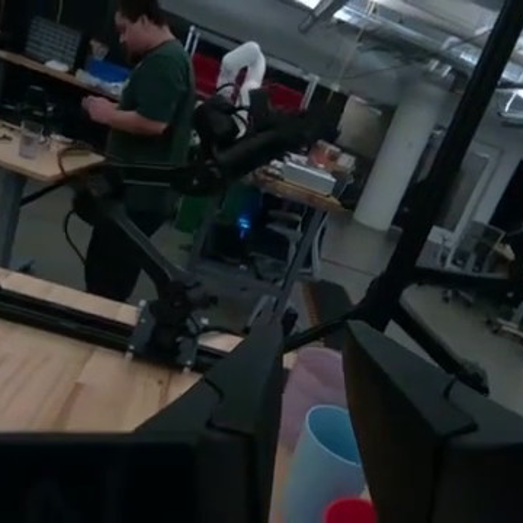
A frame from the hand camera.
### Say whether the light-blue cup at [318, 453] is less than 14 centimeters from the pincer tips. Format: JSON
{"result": false}

